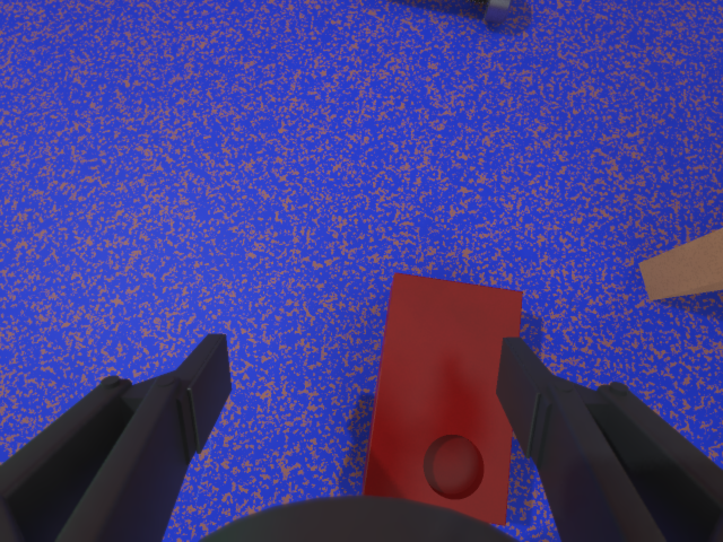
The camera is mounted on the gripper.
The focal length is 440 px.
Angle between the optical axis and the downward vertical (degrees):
14
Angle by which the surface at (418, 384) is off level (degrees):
0
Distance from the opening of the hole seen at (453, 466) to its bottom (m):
0.010
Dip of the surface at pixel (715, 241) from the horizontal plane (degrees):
90
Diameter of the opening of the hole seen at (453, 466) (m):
0.027
